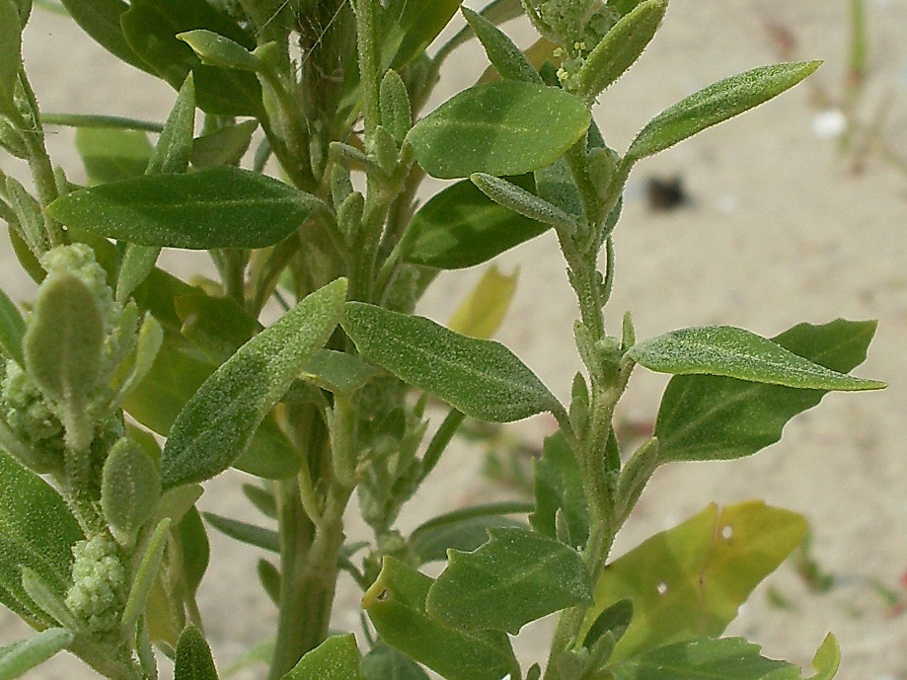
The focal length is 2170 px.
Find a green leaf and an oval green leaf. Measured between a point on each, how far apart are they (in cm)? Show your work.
Green leaf: pixel (189, 210), depth: about 21.6 cm
Oval green leaf: pixel (739, 358), depth: about 20.5 cm
Offset across the image: about 5.5 cm
Depth offset = 21.6 - 20.5 = 1.1 cm
Distance = sqrt(offset across the image^2 + depth offset^2) = sqrt(5.5^2 + 1.1^2) = 5.6 cm
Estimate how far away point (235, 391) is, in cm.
21.0
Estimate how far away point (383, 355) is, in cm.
21.2
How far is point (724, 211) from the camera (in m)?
0.595
